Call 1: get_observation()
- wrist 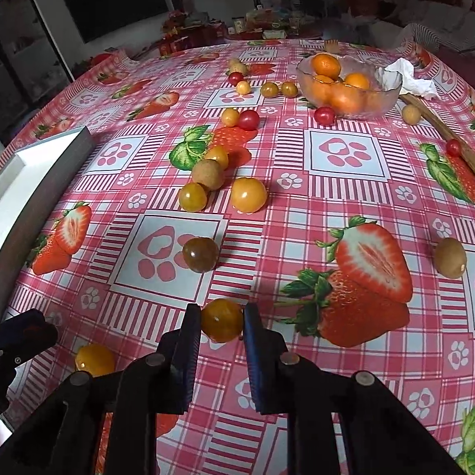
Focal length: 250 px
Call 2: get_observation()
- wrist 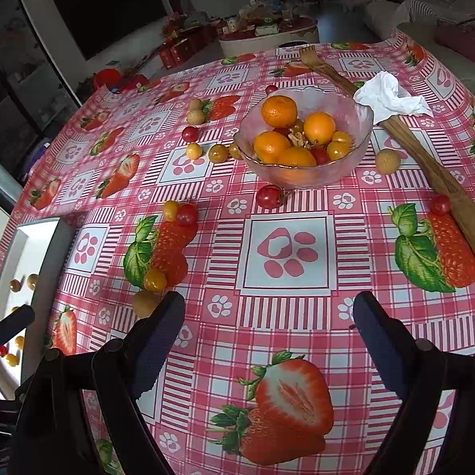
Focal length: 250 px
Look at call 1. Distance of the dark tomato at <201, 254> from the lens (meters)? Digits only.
0.146
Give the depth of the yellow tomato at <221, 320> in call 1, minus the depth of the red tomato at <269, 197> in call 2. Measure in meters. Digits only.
-0.093
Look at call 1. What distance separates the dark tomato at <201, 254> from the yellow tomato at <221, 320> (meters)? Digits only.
0.048
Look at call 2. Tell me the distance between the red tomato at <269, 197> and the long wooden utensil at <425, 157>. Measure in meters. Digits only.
0.164
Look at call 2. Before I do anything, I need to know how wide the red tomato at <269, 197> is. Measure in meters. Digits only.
0.025
